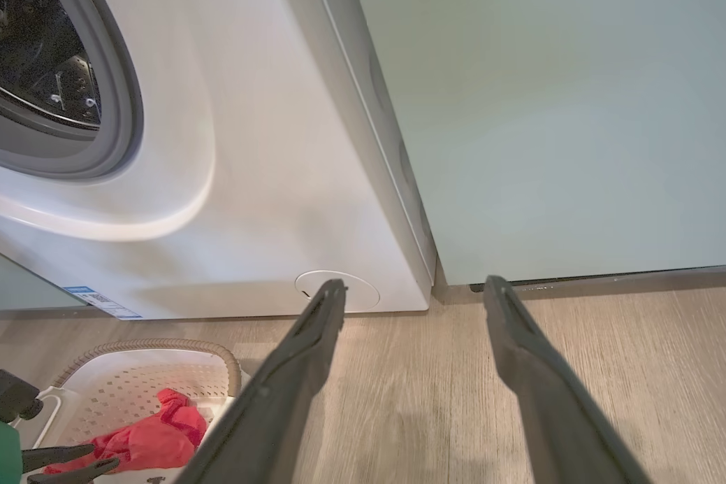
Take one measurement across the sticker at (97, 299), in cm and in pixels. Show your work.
True span ≈ 11.0 cm
Endpoints: (73, 286), (133, 319)
Span in the image = sqrt((133 - 73)^2 + (319 - 286)^2) = 68 px
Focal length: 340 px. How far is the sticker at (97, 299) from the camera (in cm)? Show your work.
Distance = focal length * true span / span in the image = 340 * 11.0 / 68 = 55.0 cm
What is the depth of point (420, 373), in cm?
44.8
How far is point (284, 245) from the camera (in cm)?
37.5
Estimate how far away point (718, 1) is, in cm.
17.4
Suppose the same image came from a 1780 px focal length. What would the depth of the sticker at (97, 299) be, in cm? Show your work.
Distance = focal length * true span / span in the image = 1780 * 11.0 / 68 = 287.9 cm
